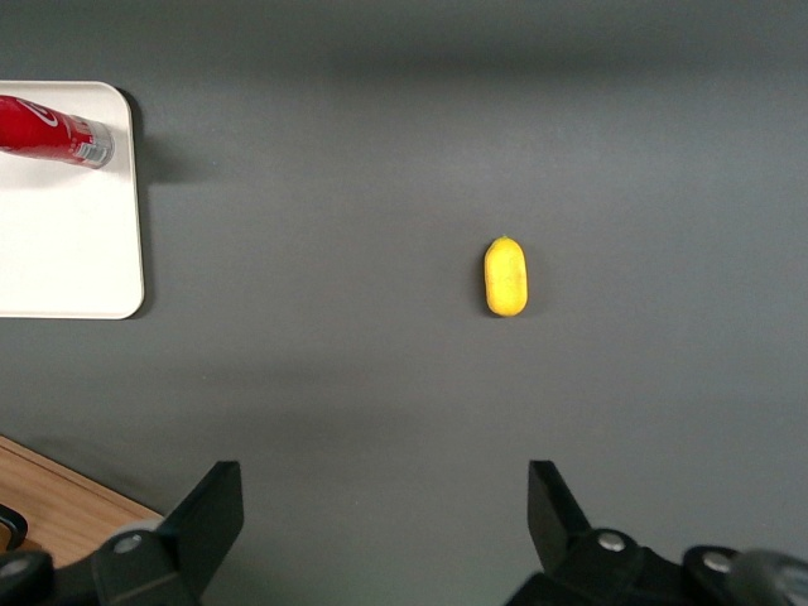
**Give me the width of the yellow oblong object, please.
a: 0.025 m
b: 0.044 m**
b

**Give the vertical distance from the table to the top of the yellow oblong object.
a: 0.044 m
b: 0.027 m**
a

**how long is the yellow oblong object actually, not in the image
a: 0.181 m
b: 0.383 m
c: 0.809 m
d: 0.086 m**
d

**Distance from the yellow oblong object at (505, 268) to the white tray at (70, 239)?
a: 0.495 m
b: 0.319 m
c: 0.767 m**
a

